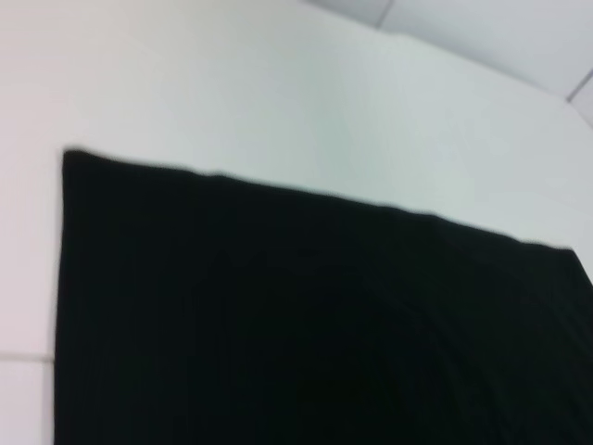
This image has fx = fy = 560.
Looking through the camera, the black shirt seen at [306, 324] is about 38 centimeters away.
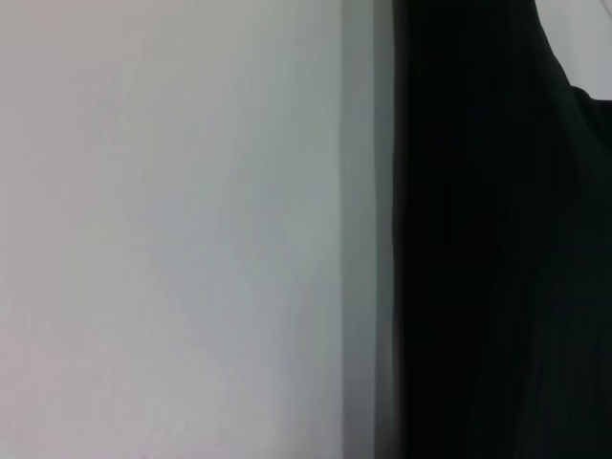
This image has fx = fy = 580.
Looking through the camera, the spot at [201, 72] is about 15 centimeters away.
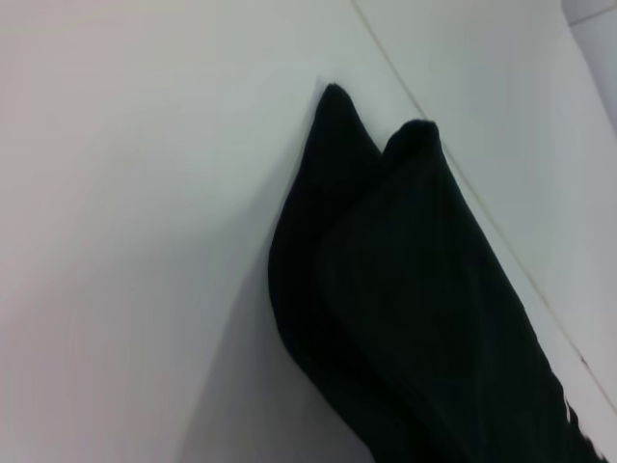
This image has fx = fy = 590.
Looking through the camera, the spot at [220, 300] is about 19 centimeters away.
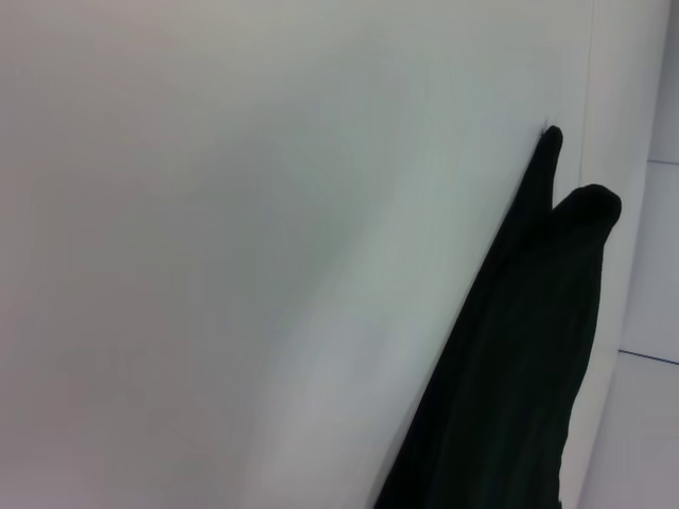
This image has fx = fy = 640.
Looking through the camera, the spot at [364, 25] is about 15 centimeters away.
